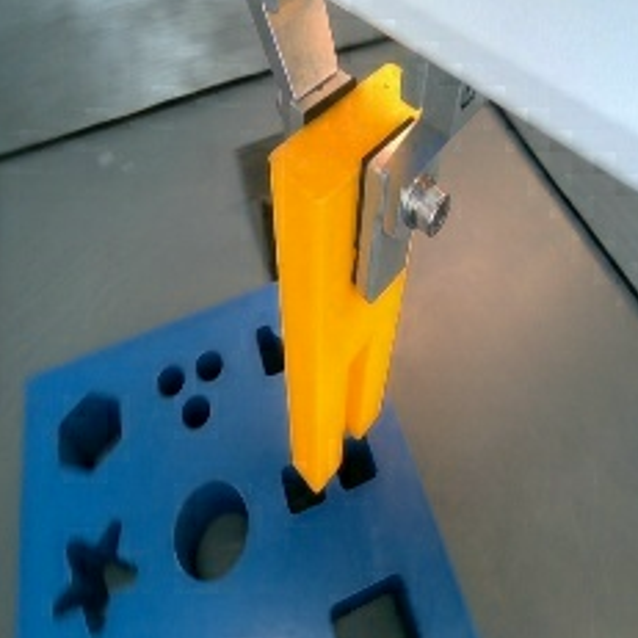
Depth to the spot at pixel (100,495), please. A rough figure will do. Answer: about 26 cm
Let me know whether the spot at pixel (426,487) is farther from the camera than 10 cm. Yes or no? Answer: yes
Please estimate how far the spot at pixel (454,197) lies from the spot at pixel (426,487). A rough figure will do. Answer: about 23 cm
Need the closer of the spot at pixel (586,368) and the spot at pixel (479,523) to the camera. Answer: the spot at pixel (479,523)
